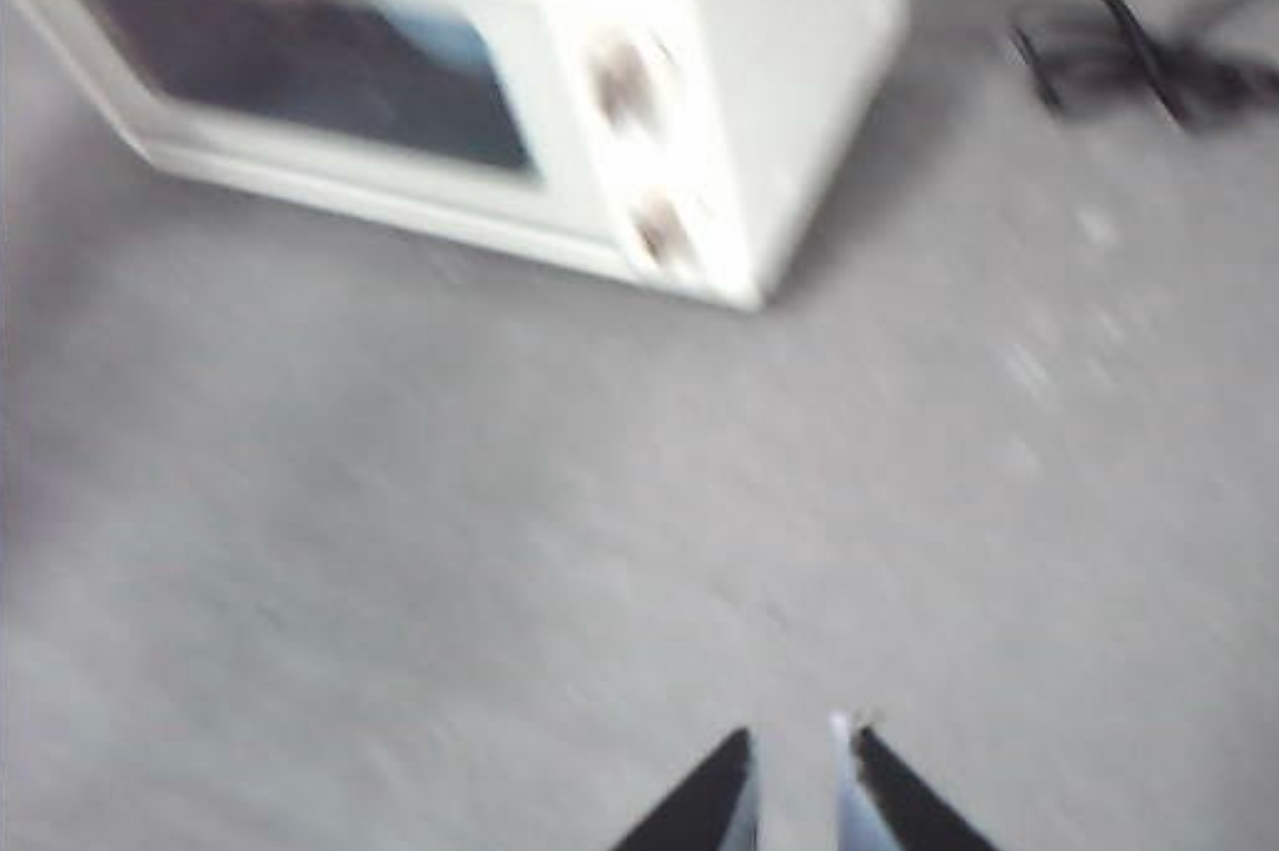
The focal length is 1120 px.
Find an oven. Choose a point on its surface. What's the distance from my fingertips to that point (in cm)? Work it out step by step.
Where the fingertips would meet: pixel (804, 755), depth: about 13.4 cm
Oven: pixel (526, 83), depth: about 44.2 cm
Ahead = object depth - fingertip depth = 44.2 - 13.4 = 30.8 cm
Right of the fingertips: about -10.9 cm
Down from the fingertips: about -20.5 cm
Straight-line distance = sqrt(ahead^2 + right^2 + down^2) = sqrt(30.8^2 + (-10.9)^2 + (-20.5)^2) = 38.6 cm
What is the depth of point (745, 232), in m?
0.48
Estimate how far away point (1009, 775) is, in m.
0.43
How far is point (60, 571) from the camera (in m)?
0.51
